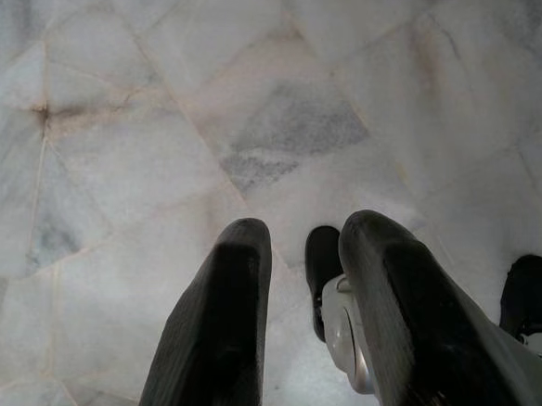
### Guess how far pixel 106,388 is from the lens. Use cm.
about 69.8 centimeters

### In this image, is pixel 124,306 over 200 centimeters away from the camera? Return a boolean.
false

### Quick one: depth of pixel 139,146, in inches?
about 27.5 inches

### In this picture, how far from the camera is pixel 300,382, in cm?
about 65.9 centimeters

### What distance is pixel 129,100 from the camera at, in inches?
about 27.7 inches

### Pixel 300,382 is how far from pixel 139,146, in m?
about 0.514 meters

